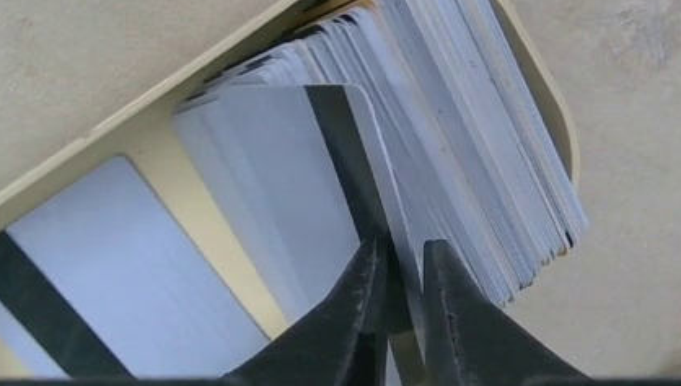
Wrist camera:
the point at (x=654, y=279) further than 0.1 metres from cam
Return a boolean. True
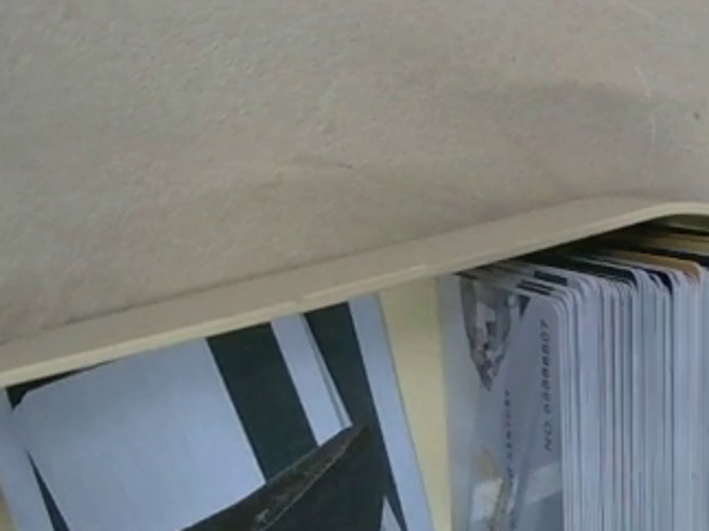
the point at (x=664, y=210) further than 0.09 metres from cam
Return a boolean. True
